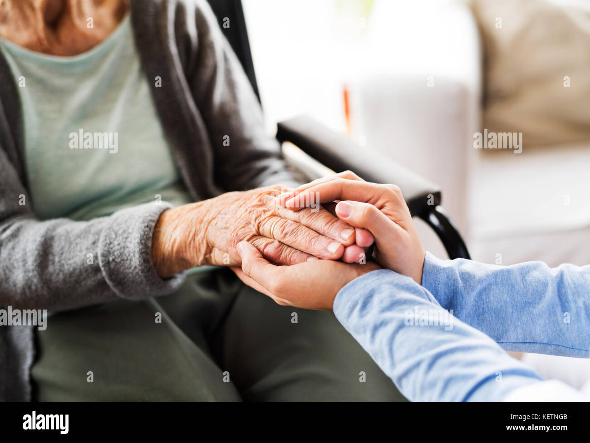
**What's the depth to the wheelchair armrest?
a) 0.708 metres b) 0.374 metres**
a) 0.708 metres

